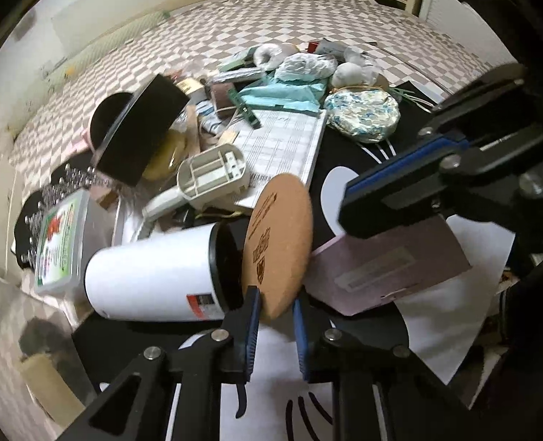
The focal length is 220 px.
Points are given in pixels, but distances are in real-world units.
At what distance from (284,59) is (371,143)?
6.14 inches

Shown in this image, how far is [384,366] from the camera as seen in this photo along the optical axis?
0.055 meters

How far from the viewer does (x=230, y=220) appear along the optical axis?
201 millimetres

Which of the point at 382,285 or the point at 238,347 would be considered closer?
the point at 238,347

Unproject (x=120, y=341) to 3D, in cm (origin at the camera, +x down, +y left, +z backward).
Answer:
(11.3, 14.6, -15.2)

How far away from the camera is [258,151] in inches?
8.33

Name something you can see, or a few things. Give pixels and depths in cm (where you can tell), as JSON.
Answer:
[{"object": "box", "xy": [392, 267]}, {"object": "round cork coaster", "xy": [278, 247], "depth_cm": 11.8}, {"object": "white tumbler", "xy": [150, 277], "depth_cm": 12.2}]

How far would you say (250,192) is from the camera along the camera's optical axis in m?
0.191

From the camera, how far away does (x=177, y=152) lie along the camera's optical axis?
0.196m

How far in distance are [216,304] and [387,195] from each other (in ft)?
0.345

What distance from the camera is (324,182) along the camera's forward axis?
21.2cm

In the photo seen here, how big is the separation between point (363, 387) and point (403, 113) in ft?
1.091

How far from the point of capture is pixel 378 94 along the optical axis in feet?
0.739

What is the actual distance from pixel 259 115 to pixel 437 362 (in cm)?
31.5

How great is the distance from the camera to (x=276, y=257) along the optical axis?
4.63 inches

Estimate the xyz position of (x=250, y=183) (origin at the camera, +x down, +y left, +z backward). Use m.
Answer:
(-0.033, 0.019, -0.196)

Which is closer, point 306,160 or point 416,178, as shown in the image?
point 416,178

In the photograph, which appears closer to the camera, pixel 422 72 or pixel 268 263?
pixel 268 263
